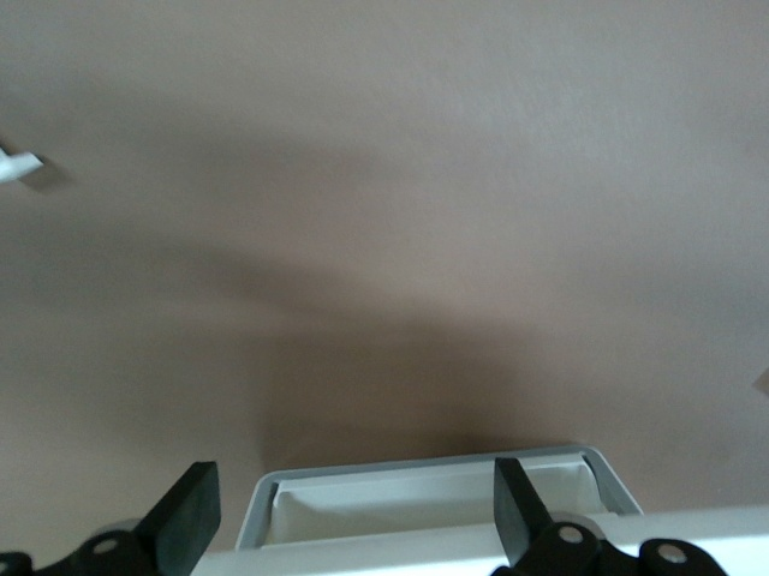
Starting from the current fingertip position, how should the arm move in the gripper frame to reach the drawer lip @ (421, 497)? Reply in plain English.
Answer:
It's 0.037 meters to the right, 0.123 meters down and 0.204 meters forward.
